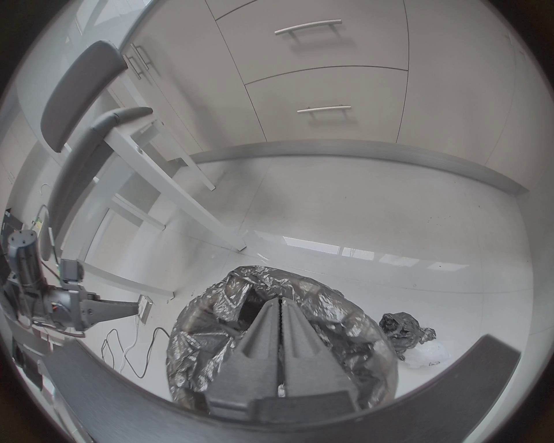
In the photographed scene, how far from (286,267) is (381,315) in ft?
0.869

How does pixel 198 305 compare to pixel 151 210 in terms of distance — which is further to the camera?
pixel 151 210

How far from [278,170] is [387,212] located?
42.5 cm

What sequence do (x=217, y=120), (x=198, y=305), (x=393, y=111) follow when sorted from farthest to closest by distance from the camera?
(x=217, y=120) → (x=393, y=111) → (x=198, y=305)

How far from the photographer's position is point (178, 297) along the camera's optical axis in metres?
0.433

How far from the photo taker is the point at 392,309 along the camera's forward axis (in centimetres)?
26.2

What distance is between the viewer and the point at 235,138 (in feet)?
1.845

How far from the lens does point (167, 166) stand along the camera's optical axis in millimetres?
868

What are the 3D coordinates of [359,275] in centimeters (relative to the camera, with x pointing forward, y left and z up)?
(32.6, -20.2, -13.3)

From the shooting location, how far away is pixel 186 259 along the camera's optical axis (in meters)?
0.507

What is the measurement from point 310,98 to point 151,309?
0.927 meters

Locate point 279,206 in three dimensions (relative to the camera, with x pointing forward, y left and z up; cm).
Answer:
(50.2, -1.1, 4.8)

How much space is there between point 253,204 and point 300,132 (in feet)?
0.989

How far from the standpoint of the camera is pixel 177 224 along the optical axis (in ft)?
2.066

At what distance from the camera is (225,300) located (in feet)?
0.434

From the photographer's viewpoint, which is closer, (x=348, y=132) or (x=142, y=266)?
(x=348, y=132)

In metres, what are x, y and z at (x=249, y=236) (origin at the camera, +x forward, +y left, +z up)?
(0.476, 0.086, -0.051)

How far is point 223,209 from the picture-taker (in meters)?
0.576

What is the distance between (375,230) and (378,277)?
0.129 meters

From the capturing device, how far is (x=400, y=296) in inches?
10.61

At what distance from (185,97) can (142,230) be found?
2.546ft

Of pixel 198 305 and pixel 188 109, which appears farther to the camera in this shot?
pixel 188 109

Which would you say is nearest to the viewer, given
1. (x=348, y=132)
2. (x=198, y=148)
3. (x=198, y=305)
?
(x=198, y=305)
